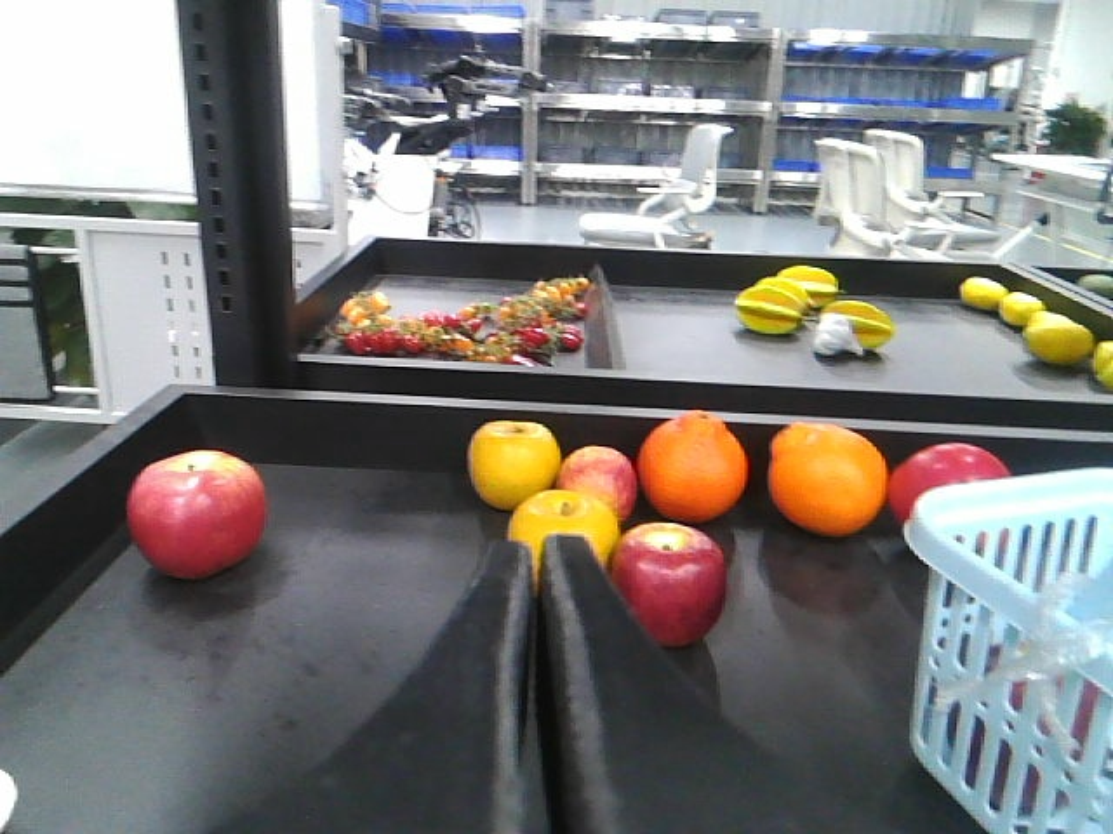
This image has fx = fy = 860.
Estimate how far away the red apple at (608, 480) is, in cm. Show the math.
True size ≈ 6.9 cm
Edges: (565, 457), (637, 495)
Size in the image = sqrt((637 - 565)^2 + (495 - 457)^2) = 81 px
Distance from the camera = focal length * true size / size in the image = 860 * 6.9 / 81 = 73.3 cm
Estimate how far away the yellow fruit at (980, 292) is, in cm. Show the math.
True size ≈ 7.4 cm
Edges: (960, 286), (1001, 299)
Size in the image = sqrt((1001 - 960)^2 + (299 - 286)^2) = 43 px
Distance from the camera = focal length * true size / size in the image = 860 * 7.4 / 43 = 148.0 cm
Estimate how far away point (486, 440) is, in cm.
74.9
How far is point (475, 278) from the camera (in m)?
1.57
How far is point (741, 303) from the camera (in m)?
1.33
